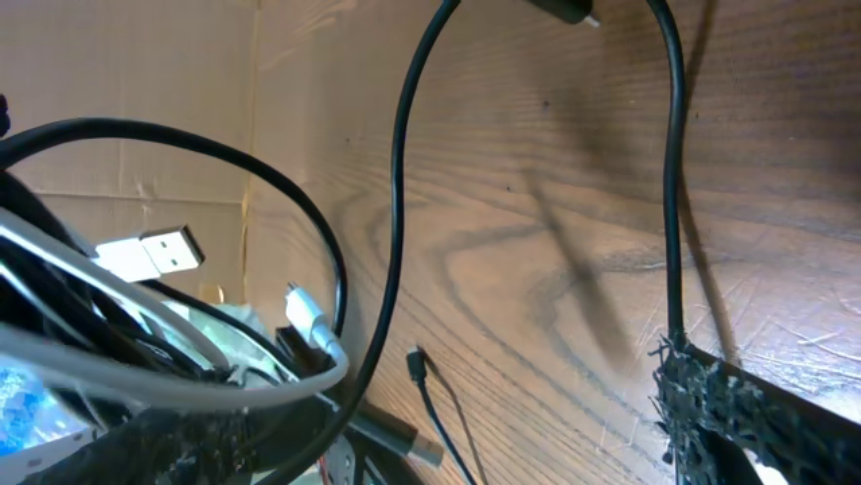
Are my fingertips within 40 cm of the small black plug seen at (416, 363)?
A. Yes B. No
A
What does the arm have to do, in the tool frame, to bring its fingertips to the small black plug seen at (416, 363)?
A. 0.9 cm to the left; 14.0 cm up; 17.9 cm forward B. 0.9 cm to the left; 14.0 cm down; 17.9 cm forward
B
